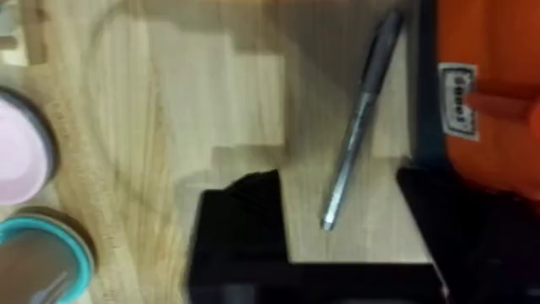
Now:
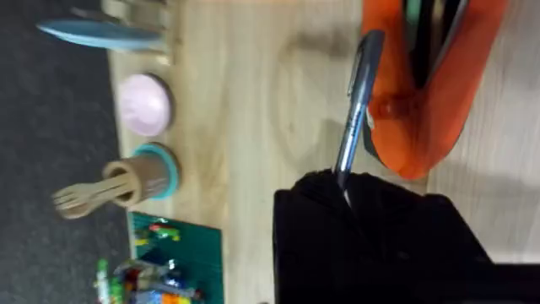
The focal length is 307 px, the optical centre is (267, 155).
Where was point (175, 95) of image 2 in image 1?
[52, 120]
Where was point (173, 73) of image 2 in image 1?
[39, 78]
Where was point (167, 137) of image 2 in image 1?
[53, 194]
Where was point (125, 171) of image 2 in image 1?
out of view
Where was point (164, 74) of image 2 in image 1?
[23, 83]
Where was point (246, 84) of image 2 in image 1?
[193, 86]
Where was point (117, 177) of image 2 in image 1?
out of view
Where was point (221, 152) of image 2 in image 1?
[164, 205]
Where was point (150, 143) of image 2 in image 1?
[22, 211]
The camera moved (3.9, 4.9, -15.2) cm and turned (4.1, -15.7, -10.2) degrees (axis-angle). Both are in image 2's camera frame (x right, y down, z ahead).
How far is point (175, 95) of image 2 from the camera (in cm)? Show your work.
Same point in image 1: (52, 120)
Lens distortion: small
Corrected for the turn = (52, 120) rotated by (-4.1, 15.7, 10.2) degrees = (166, 120)
Parallax in y = 120 - 95 = 25 px
Pixels from centre = 120 - 155 = -35 px
Depth = (focal length × move down - pixels from centre × move ahead) / parallax = (307 × 4.9 - (-35) × (-15.2)) / 25 = (1504.3 - 532) / 25 = 972.3 / 25 = 38.9 cm
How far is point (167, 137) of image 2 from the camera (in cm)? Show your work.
Same point in image 1: (53, 194)
Lens distortion: small
Corrected for the turn = (53, 194) rotated by (-4.1, 15.7, 10.2) degrees = (154, 183)
Parallax in y = 183 - 137 = 46 px
Pixels from centre = 183 - 155 = 28 px
Depth = (focal length × move down - pixels from centre × move ahead) / parallax = (307 × 4.9 - 28 × (-15.2)) / 46 = (1504.3 - (-425.6)) / 46 = 1929.9 / 46 = 42.0 cm
